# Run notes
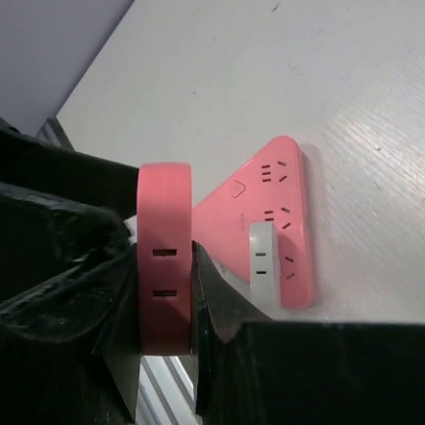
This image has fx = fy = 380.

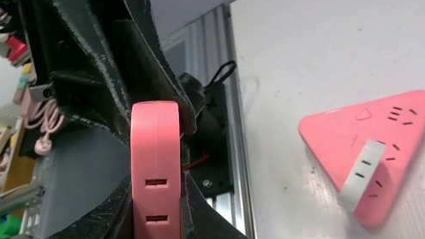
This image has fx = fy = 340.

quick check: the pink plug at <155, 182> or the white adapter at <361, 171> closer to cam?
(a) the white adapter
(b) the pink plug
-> b
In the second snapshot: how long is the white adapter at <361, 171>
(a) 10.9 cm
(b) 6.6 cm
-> b
